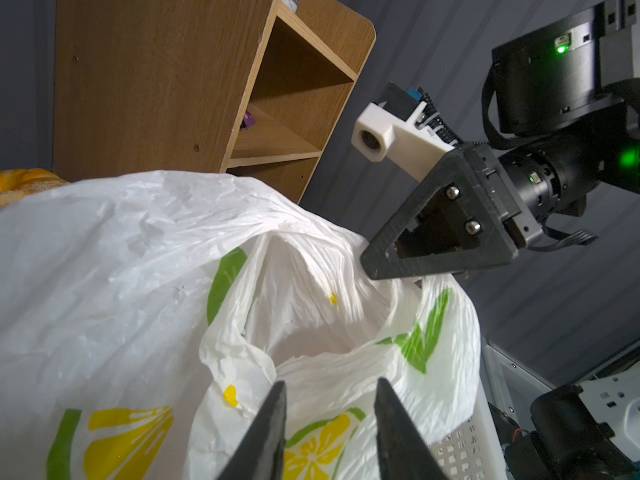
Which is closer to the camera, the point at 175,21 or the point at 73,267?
the point at 73,267

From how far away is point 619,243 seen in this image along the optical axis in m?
0.495

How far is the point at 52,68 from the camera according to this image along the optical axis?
35.3 centimetres

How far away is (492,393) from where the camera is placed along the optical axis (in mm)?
503

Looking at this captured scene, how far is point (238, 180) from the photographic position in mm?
163

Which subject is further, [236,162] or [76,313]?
[236,162]

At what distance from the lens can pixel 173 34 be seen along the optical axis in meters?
0.282

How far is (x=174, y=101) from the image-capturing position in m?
0.305

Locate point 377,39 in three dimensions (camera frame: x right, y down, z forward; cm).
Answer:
(11.6, -37.2, 53.2)

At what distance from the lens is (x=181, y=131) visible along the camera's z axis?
12.30 inches

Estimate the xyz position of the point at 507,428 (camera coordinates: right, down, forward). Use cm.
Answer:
(30.9, 29.0, 43.0)

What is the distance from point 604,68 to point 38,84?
0.562m

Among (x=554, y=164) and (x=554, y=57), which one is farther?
(x=554, y=164)

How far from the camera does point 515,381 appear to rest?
0.566m

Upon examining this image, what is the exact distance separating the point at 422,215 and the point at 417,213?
0.058 feet

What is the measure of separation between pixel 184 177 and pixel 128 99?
0.264m

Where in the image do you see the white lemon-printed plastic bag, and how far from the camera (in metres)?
(111, 270), 0.114 metres

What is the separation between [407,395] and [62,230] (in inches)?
6.65
